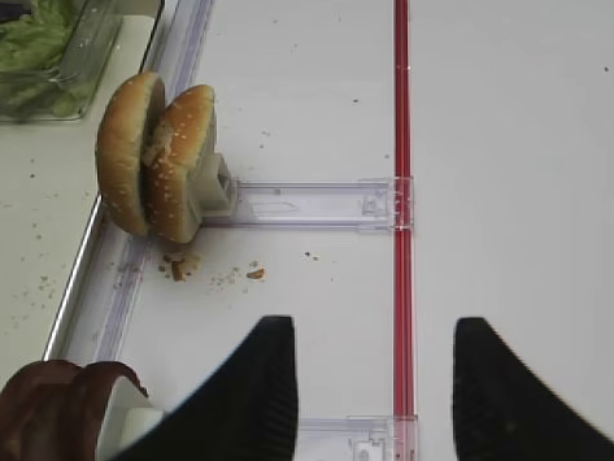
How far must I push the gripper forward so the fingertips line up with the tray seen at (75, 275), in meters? Close to 0.228 meters.
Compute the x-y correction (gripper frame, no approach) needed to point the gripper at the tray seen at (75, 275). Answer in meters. It's 0.173 meters to the left and 0.108 meters down in the gripper's frame.
